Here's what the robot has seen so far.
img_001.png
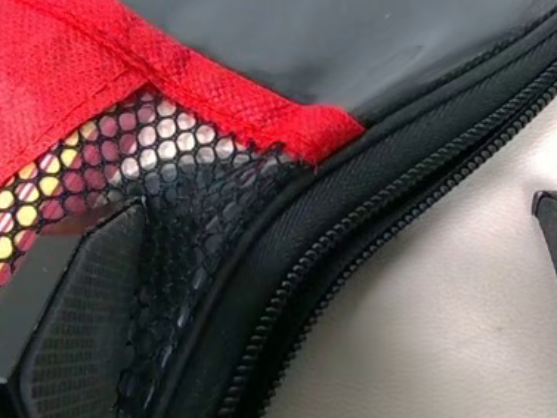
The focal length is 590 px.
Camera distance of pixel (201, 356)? 3.5 in
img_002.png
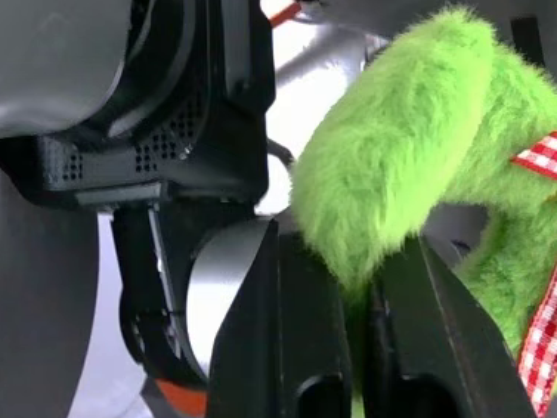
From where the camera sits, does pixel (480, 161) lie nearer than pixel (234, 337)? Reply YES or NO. NO
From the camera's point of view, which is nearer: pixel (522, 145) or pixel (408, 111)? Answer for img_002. Pixel (408, 111)
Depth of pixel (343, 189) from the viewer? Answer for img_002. 2.8 in
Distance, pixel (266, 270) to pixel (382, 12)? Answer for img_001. 2.1 in
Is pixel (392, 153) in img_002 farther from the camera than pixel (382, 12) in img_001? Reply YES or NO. NO
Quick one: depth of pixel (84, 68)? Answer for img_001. 4.2 in
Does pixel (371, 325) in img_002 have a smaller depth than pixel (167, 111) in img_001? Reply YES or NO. YES
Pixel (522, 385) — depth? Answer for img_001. 3.8 in
